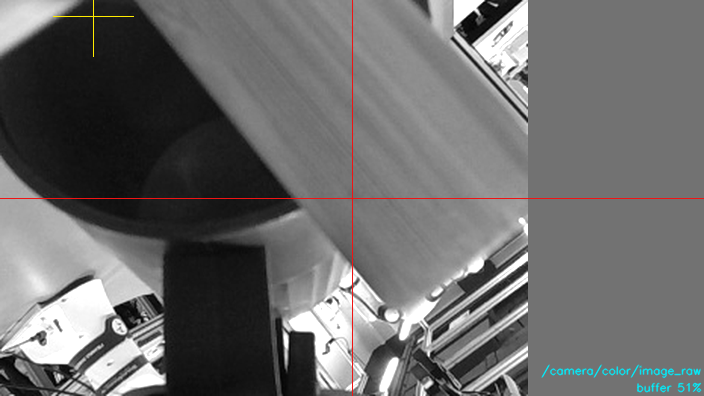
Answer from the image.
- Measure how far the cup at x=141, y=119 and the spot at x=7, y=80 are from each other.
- 6.0 cm
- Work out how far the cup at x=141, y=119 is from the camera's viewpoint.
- 17.3 cm
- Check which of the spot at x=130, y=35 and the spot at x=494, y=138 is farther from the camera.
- the spot at x=130, y=35
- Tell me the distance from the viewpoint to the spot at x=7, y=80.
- 11.4 cm
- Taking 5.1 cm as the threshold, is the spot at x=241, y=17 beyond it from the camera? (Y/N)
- Y
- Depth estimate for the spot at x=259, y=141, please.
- 9.1 cm
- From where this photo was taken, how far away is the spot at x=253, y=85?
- 9.1 cm
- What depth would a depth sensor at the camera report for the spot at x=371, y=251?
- 8.9 cm
